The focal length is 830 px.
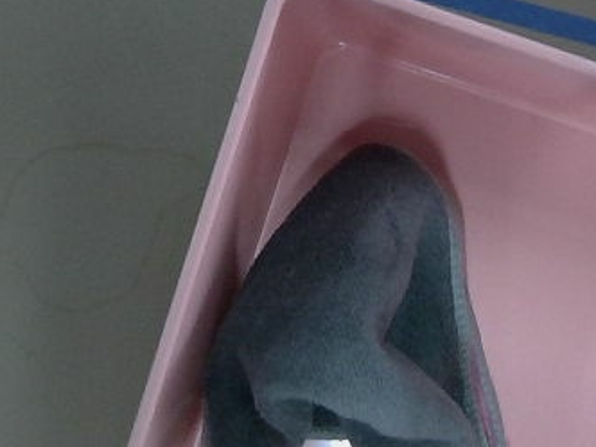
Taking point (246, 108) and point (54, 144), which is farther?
point (54, 144)

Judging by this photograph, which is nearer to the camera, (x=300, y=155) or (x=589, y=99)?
(x=589, y=99)

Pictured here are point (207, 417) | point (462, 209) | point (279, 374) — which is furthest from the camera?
point (462, 209)

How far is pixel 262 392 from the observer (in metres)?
0.265

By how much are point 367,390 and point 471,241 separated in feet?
0.334

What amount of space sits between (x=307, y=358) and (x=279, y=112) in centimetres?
8.6

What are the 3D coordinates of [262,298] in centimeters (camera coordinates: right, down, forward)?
(-1.2, 2.6, 28.9)

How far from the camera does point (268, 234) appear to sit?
34.6 cm

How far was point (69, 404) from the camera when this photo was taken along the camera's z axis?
0.364 metres

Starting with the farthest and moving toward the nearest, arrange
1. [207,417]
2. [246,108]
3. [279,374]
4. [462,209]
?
[462,209]
[207,417]
[279,374]
[246,108]

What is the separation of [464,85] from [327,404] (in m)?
0.144

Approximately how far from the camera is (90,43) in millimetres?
344

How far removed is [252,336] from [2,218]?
0.442 ft

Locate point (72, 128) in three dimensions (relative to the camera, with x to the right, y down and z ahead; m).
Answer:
(-0.091, -0.039, 0.349)

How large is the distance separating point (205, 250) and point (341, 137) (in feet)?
0.355

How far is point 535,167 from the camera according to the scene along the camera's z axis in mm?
334

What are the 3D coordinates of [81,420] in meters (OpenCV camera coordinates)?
(-0.089, 0.082, 0.365)

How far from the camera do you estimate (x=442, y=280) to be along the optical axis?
32.6cm

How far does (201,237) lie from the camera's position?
0.809ft

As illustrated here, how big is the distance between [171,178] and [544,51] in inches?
6.76

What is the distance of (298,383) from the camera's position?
0.855 ft

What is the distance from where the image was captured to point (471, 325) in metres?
0.333

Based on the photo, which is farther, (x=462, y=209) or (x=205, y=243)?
(x=462, y=209)
